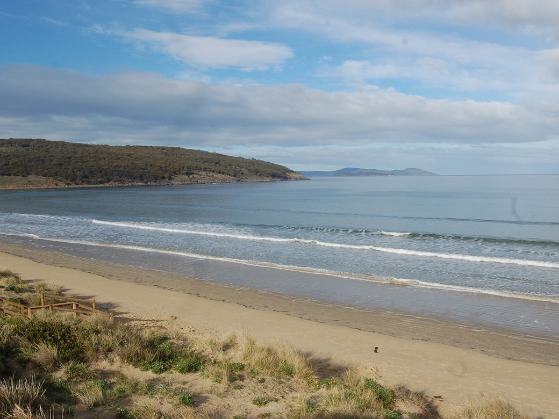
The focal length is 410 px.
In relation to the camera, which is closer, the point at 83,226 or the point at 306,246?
the point at 306,246

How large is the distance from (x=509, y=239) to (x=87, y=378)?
23310 mm

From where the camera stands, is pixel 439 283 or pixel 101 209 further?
pixel 101 209

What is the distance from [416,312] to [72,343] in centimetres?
866

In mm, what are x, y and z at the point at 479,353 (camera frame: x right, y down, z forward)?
(4301, 3100, 8772)

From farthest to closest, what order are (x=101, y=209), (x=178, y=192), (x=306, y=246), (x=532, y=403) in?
1. (x=178, y=192)
2. (x=101, y=209)
3. (x=306, y=246)
4. (x=532, y=403)

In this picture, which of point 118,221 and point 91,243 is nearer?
point 91,243

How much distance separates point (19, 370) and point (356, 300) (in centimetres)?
909

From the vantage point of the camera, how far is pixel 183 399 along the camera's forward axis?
587 centimetres

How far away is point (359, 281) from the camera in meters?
15.3

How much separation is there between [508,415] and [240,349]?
4.73m

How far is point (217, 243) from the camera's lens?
23.9 meters

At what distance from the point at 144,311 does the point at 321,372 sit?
5.82 metres

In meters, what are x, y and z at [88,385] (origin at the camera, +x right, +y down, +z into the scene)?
(-2.79, 2.59, 6.17)

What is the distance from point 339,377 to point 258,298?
6016 millimetres

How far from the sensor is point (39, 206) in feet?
161

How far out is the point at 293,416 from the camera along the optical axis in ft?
18.6

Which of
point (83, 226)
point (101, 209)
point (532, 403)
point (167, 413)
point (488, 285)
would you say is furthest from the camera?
point (101, 209)

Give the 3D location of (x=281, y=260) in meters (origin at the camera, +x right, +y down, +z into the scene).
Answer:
(0.10, 2.37, 19.07)

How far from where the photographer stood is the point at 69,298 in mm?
11051

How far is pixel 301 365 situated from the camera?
288 inches

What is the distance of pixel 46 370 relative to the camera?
6.68 m

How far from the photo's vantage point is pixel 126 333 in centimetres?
804
